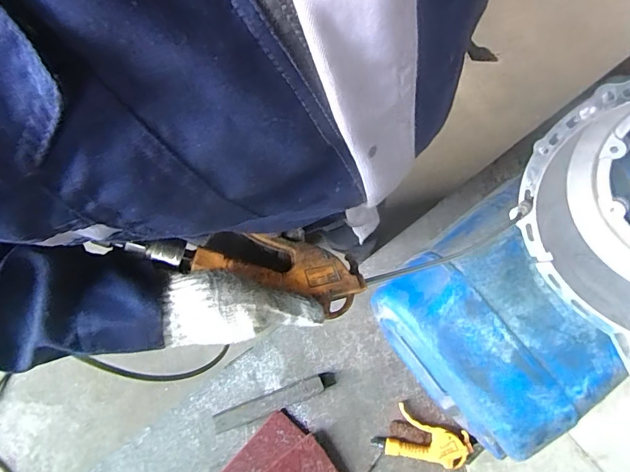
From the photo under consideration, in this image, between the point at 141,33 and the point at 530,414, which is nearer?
the point at 141,33

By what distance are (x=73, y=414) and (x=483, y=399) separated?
3.754 feet

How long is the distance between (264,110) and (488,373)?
0.49 meters

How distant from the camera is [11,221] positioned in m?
0.15

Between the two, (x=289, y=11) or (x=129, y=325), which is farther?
(x=129, y=325)

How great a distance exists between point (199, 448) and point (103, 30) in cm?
76.7

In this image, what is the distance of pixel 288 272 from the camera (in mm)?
335

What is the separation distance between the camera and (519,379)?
0.53 metres

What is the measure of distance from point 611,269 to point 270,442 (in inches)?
22.54

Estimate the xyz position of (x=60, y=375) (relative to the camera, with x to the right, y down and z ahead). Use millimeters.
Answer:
(-719, 393, 1232)

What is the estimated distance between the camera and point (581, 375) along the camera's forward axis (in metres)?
0.54

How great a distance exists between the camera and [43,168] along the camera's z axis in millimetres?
143

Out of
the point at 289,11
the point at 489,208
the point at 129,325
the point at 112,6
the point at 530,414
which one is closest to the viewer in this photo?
the point at 112,6

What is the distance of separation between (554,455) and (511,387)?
289mm

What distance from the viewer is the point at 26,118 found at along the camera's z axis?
13.0 cm

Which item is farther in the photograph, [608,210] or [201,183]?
[608,210]

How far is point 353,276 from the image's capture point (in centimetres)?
35.5

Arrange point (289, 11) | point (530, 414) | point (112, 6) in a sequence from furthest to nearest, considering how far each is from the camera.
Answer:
point (530, 414)
point (289, 11)
point (112, 6)

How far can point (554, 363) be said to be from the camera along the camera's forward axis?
21.19 inches

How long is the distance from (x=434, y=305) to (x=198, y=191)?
0.44 metres

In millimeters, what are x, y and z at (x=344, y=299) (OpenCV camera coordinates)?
(24, 52, 356)

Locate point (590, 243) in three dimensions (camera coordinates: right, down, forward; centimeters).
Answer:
(36.0, 0.9, 57.1)

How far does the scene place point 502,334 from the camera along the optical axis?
1.780ft
